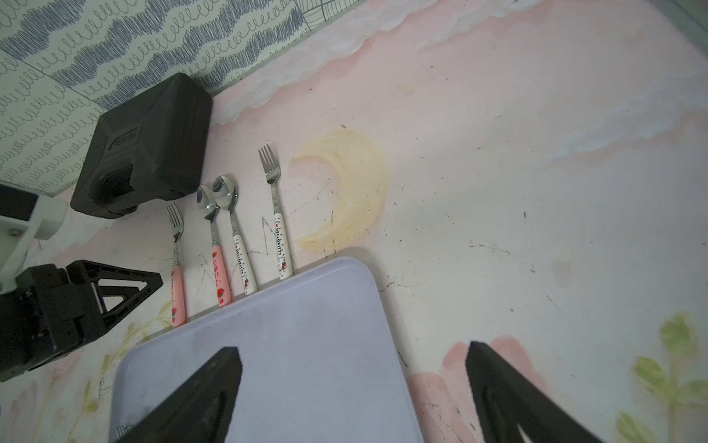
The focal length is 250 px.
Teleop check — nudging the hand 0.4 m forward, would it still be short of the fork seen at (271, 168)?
Nope

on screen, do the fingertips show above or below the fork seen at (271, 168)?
The fingertips appear below the fork seen at (271, 168) in the picture.

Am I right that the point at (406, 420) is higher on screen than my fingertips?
Nope.

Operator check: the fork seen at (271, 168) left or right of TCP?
To grasp the fork seen at (271, 168), the jaws have to slide left.

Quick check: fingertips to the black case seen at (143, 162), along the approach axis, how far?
Only counting the approach direction, the black case seen at (143, 162) is forward of the fingertip plane by 294 mm.

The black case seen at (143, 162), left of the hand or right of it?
Relative to my fingers, the black case seen at (143, 162) is on my left.

